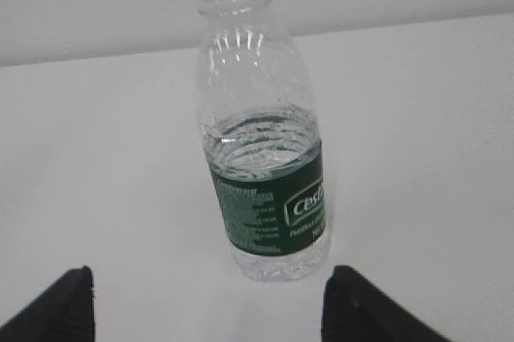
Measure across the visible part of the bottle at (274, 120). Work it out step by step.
Physical size ≈ 5.7 cm
Endpoints: (201, 133), (315, 114)
Size in the image = √((315 − 201)² + (133 − 114)²) = 116 px
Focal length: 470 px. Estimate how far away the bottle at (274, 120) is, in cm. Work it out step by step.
Depth = focal length × physical size / size in the image = 470 × 5.7 / 116 = 23.1 cm
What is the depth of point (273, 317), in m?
0.256
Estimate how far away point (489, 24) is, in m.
0.461
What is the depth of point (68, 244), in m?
0.341
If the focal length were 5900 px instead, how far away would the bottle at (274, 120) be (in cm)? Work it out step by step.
Depth = focal length × physical size / size in the image = 5900 × 5.7 / 116 = 289.9 cm
